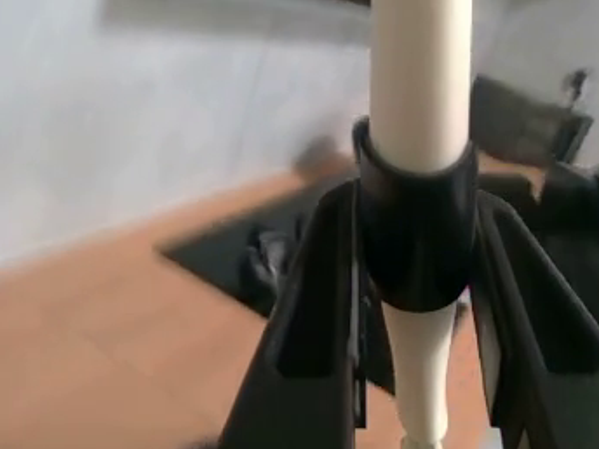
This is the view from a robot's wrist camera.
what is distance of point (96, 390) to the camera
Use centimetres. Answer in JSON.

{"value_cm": 59.8}

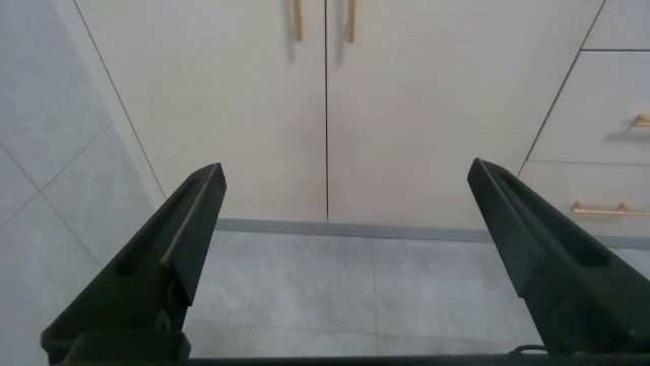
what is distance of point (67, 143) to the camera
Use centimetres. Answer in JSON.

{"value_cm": 57.6}

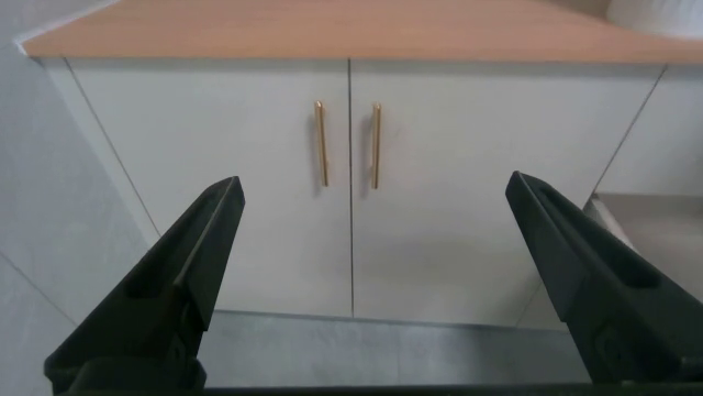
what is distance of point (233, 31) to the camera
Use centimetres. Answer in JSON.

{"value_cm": 54.0}

